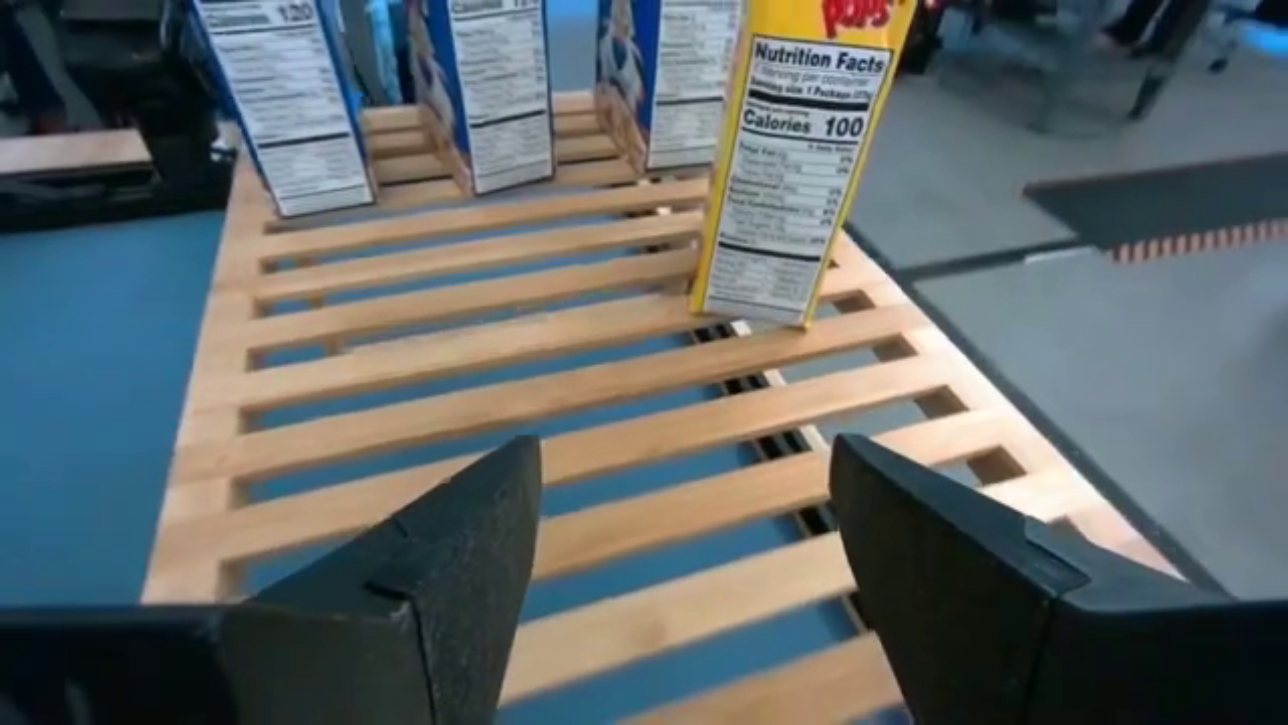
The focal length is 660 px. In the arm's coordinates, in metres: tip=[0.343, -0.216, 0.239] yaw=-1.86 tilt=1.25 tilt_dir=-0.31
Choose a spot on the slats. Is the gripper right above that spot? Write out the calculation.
Slats: at (504, 393)
Where the gripper would land: (665, 650)
Gap right in the image: about -0.049 m
Gap up in the image: about 0.076 m
Image right, in the arm's axes = (cos(yaw), sin(yaw)) = (cos(-1.86), sin(-1.86)) = (-0.285, -0.958)
Image up, in the arm's axes = (-sin(yaw), cos(yaw)) = (0.958, -0.285)
Move = gap right * image right + gap up * image up = -0.049 * (-0.285, -0.958) + 0.076 * (0.958, -0.285) = (0.087, 0.025) m
Goal = tip + move = (0.343, -0.216) + (0.087, 0.025) = (0.430, -0.191) m
Distance to move = sqrt(0.087^2 + 0.025^2) = 0.091 m
Lined up (within 0.02 m)? 0.091 >= 0.02, so no
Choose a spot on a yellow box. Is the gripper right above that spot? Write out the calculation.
Yellow box: at (795, 162)
Where the gripper would land: (665, 650)
Gap right in the image: about 0.033 m
Gap up in the image: about 0.104 m
Image right, in the arm's axes = (cos(yaw), sin(yaw)) = (cos(-1.86), sin(-1.86)) = (-0.285, -0.958)
Image up, in the arm's axes = (-sin(yaw), cos(yaw)) = (0.958, -0.285)
Move = gap right * image right + gap up * image up = 0.033 * (-0.285, -0.958) + 0.104 * (0.958, -0.285) = (0.090, -0.061) m
Goal = tip + move = (0.343, -0.216) + (0.090, -0.061) = (0.433, -0.277) m
Distance to move = sqrt(0.090^2 + (-0.061)^2) = 0.109 m
Lined up (within 0.02 m)? 0.109 >= 0.02, so no
